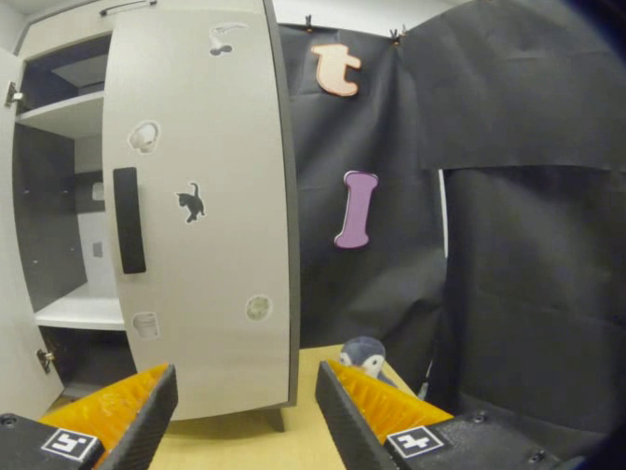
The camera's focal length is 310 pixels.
(1) which is nearer, the point at (424, 430) or the point at (343, 262)
Use a full sentence.
Solution: In the comparison between the point at (424, 430) and the point at (343, 262), the closer to the camera is the point at (424, 430).
(2) If I'm looking through this camera, how far away is the point at (435, 79)? No need to be exact. Use a full sentence.
Solution: Along the camera's viewing axis, the point at (435, 79) is 0.92 m out.
(3) 0.2 m: is the point at (234, 79) farther than that from the camera?
Solution: Yes.
(4) I want to know how far the point at (437, 288) is from the camera. No need to be exact. Use a full sentence.
Solution: From where the picture was taken, the point at (437, 288) is about 1.14 m away.
